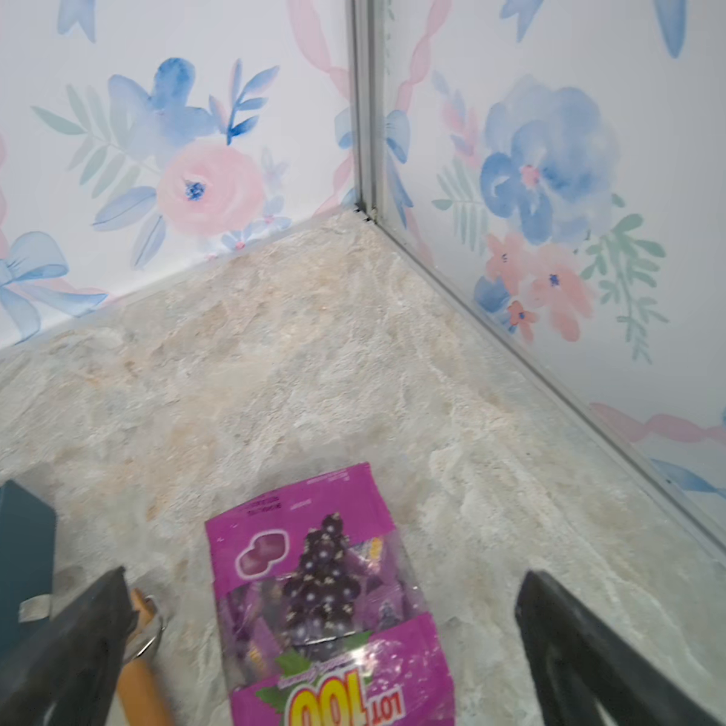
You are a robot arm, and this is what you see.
Along the camera's viewing axis, the purple snack packet located at (x=332, y=648) is 0.254 metres out.
The TCP must translate sideways to align with the purple snack packet located at (x=332, y=648), by 0.003 metres left.
To line up on the purple snack packet located at (x=332, y=648), the camera view shows the gripper should go down.
